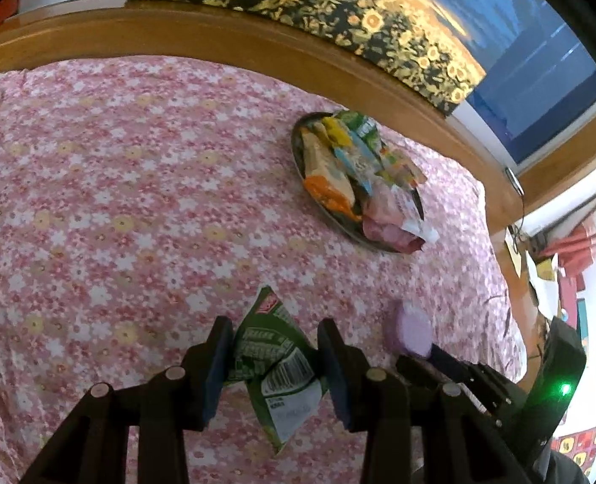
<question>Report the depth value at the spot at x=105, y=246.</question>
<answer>12.3 centimeters.</answer>
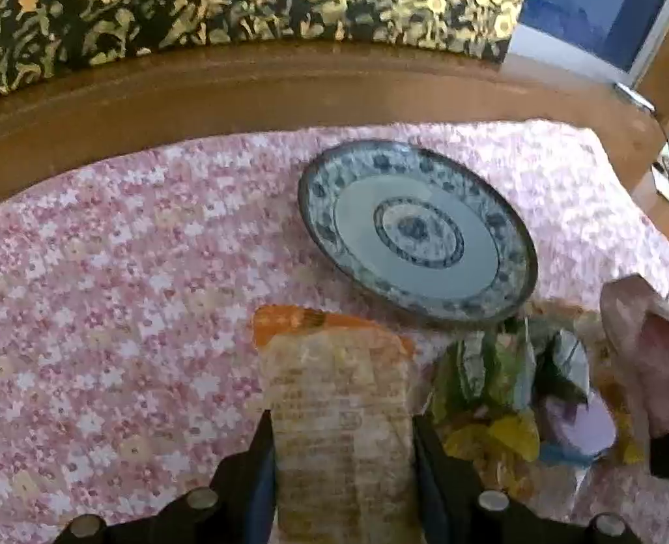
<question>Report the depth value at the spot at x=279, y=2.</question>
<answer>24.9 centimeters.</answer>
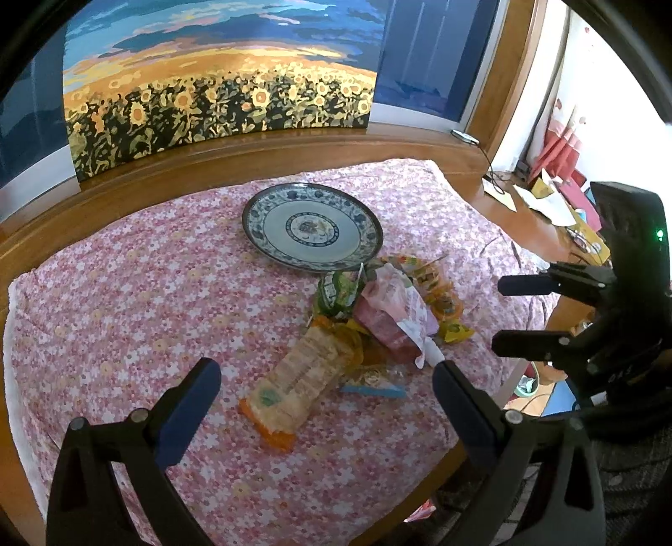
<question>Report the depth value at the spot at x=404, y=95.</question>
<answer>46.5 centimeters.</answer>
